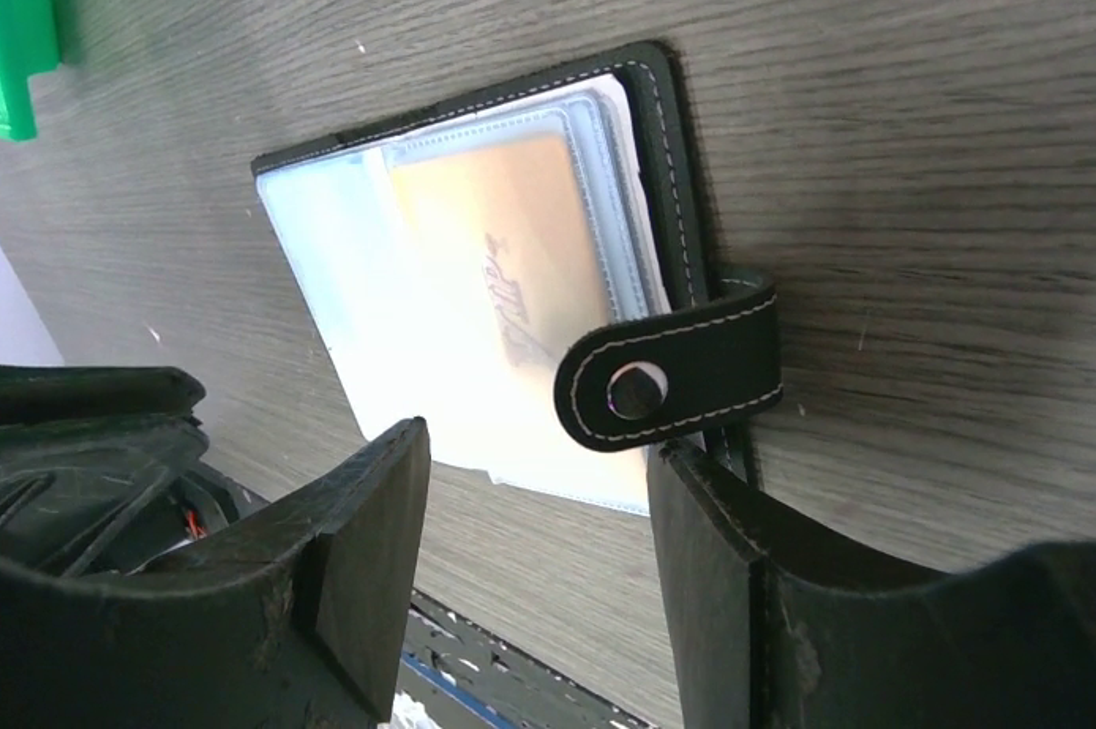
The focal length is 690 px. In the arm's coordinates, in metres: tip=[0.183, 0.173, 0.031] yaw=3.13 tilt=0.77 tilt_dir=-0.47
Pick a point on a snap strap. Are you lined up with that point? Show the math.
Snap strap: pixel (671, 374)
Spot straight below the gripper: (602, 394)
Offset right in the image ≈ 0.037 m
Offset up in the image ≈ 0.037 m
Image right, in the arm's axes = (cos(yaw), sin(yaw)) = (cos(3.13), sin(3.13)) = (-1.000, 0.012)
Image up, in the arm's axes = (-sin(yaw), cos(yaw)) = (-0.012, -1.000)
Move = offset right × image right + offset up × image up = 0.037 × (-1.000, 0.012) + 0.037 × (-0.012, -1.000) = (-0.037, -0.037) m
Goal = tip + move = (0.183, 0.173) + (-0.037, -0.037) = (0.146, 0.136) m
Distance to move = √((-0.037)² + (-0.037)²) = 0.052 m
Lined up (within 0.02 m)? 0.052 ≥ 0.02, so no
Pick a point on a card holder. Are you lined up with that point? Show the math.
Card holder: pixel (485, 220)
Spot straight below the gripper: (602, 394)
Offset right in the image ≈ -0.024 m
Offset up in the image ≈ 0.042 m
Image right, in the arm's axes = (cos(yaw), sin(yaw)) = (cos(3.13), sin(3.13)) = (-1.000, 0.012)
Image up, in the arm's axes = (-sin(yaw), cos(yaw)) = (-0.012, -1.000)
Move = offset right × image right + offset up × image up = -0.024 × (-1.000, 0.012) + 0.042 × (-0.012, -1.000) = (0.023, -0.042) m
Goal = tip + move = (0.183, 0.173) + (0.023, -0.042) = (0.206, 0.131) m
Distance to move = √(0.023² + (-0.042)²) = 0.048 m
Lined up (within 0.02 m)? 0.048 ≥ 0.02, so no
